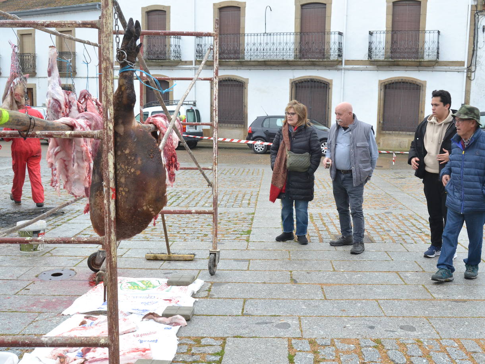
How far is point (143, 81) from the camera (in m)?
2.521
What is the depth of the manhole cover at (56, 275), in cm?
467.2
